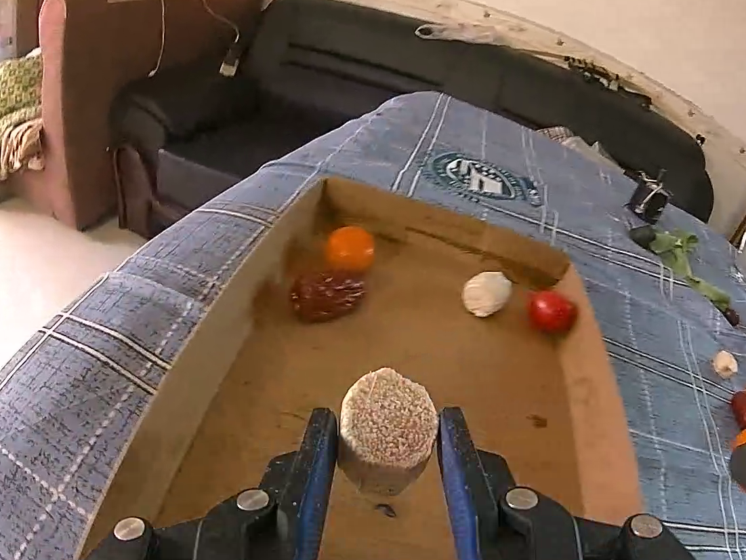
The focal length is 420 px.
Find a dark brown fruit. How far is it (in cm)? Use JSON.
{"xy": [322, 296], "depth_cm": 22.5}
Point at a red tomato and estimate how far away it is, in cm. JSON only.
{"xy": [552, 314], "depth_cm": 26.8}
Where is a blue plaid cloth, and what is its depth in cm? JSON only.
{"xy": [93, 375], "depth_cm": 16.5}
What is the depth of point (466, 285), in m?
0.269
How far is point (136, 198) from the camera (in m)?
1.221
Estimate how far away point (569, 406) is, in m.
0.234
